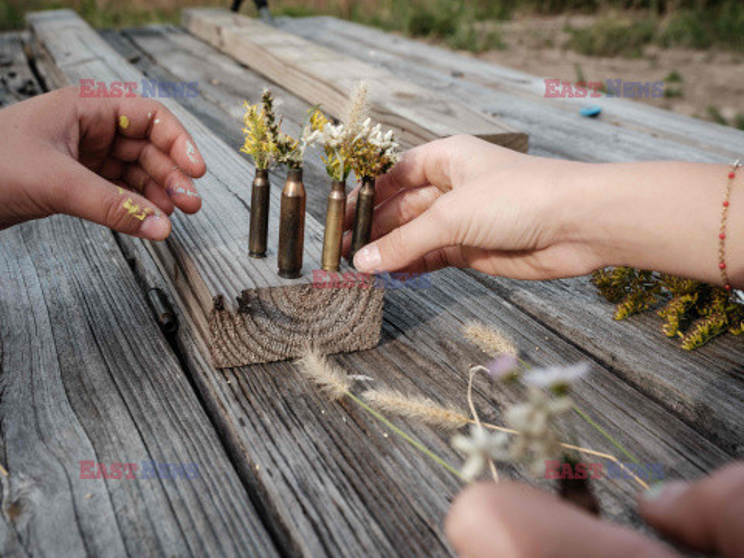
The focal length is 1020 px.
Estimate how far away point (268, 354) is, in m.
0.47
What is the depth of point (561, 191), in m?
0.47
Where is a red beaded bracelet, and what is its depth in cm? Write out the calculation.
Location: (723, 225)
Edges: (724, 287), (733, 161)
Size in the image = √((733 − 724)² + (287 − 161)²) = 126 px
Real size ≈ 5.5 cm
Depth = focal length × real size / size in the image = 1020 × 5.5 / 126 = 44.5 cm
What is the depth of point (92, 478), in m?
0.40
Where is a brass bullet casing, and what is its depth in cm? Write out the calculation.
Location: (292, 227)
Edges: (289, 278), (295, 169)
Size in the image = √((295 − 289)² + (278 − 169)²) = 109 px
Real size ≈ 5.0 cm
Depth = focal length × real size / size in the image = 1020 × 5.0 / 109 = 46.8 cm
